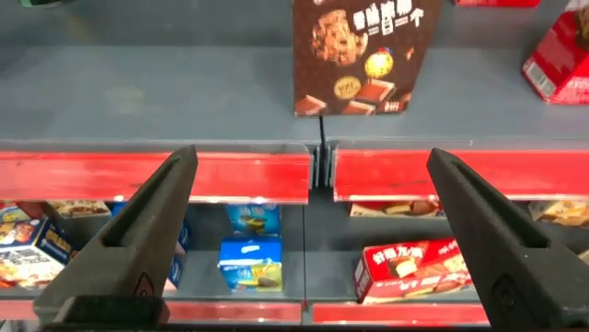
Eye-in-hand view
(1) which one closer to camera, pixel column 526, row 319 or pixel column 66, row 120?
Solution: pixel column 526, row 319
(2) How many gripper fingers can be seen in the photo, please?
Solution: Two
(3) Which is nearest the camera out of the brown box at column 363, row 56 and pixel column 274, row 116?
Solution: brown box at column 363, row 56
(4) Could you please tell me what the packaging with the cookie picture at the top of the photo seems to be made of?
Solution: Cardboard
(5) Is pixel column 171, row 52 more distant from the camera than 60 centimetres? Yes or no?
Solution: No.
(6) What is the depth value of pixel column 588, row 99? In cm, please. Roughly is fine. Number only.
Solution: 25
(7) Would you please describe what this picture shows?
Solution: A gripper's two dark fingers reach toward grey shelves with red front edges, which hold colourful packaged goods including a brown box with a cookie on it and several red and blue boxes.
